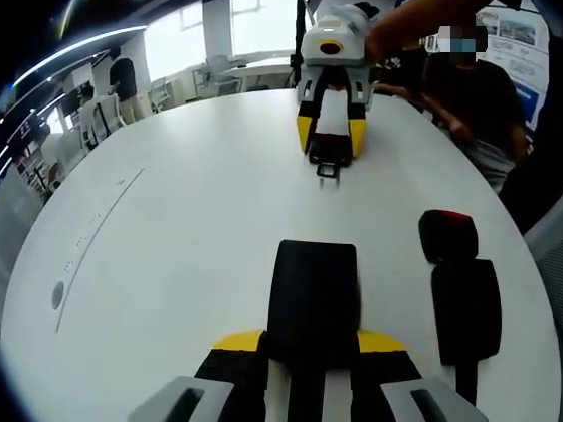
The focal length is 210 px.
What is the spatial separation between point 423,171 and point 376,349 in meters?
0.24

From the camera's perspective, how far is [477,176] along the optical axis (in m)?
0.23

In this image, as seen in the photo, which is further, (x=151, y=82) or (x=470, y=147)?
(x=151, y=82)

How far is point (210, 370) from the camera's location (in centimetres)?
6.0

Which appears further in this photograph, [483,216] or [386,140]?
[386,140]

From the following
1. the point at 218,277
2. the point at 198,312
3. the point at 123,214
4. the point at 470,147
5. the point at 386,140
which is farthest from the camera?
the point at 470,147

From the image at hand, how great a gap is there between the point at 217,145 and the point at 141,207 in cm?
15.4

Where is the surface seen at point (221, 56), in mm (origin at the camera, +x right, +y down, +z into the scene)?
(-784, -1894, 2040)

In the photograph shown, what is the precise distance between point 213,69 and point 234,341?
2.57 m

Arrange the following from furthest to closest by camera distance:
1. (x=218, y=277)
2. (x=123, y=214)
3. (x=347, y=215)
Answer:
1. (x=123, y=214)
2. (x=347, y=215)
3. (x=218, y=277)

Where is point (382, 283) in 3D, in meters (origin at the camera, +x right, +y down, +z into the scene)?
(0.073, 0.052, 0.135)

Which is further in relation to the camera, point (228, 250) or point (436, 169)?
point (436, 169)

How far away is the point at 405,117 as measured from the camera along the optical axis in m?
0.39

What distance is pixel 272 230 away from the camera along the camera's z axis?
0.598ft

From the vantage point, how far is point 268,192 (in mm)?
220

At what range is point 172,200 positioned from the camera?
0.759 feet

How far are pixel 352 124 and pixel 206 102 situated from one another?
0.53 metres

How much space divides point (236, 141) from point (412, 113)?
0.43 m

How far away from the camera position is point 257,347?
0.08 meters

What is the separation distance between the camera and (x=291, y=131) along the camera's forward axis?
33.2cm

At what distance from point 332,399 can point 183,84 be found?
509.7 centimetres

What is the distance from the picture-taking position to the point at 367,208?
0.626 feet

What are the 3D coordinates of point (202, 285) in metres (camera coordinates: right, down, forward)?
(-0.062, 0.056, 0.150)
